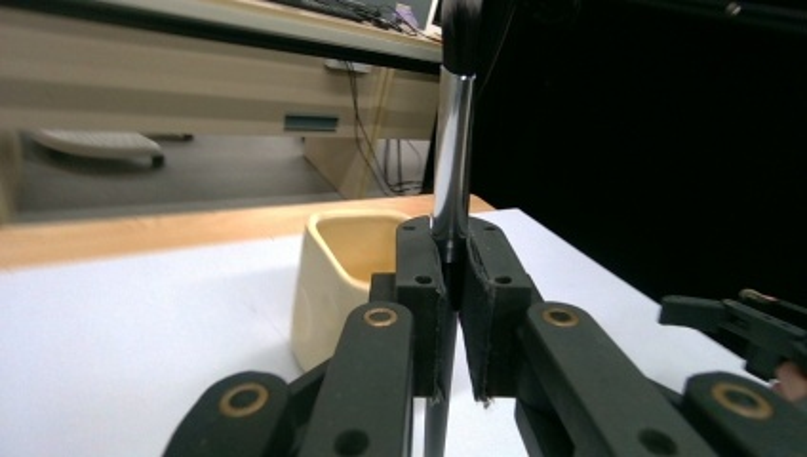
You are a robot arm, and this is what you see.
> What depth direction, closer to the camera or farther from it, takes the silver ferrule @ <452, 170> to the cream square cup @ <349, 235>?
farther
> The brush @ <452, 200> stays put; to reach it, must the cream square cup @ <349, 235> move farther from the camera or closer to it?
closer
